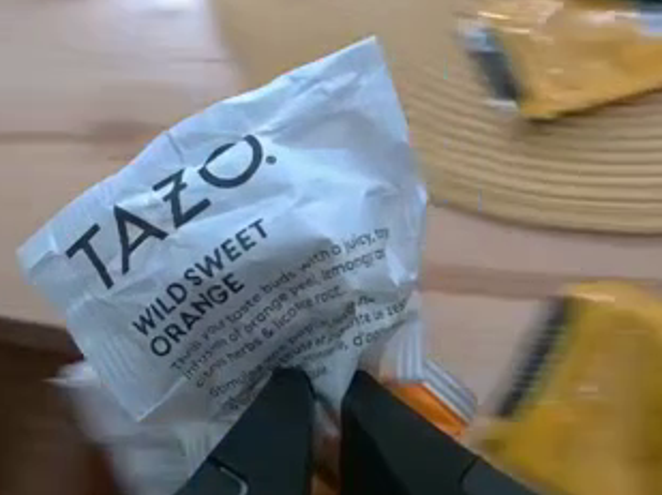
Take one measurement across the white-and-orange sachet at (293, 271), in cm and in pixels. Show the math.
Actual size ≈ 5.6 cm
Endpoints: (76, 342), (422, 230)
Apparent size = sqrt((422 - 76)^2 + (342 - 230)^2) = 364 px
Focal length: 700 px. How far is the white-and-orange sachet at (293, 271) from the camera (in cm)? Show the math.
Depth = focal length * actual size / apparent size = 700 * 5.6 / 364 = 10.8 cm
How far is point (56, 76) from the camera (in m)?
0.323
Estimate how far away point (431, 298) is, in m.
0.230
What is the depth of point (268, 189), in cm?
10.1
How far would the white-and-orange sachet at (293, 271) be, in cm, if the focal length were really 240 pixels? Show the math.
Depth = focal length * actual size / apparent size = 240 * 5.6 / 364 = 3.7 cm
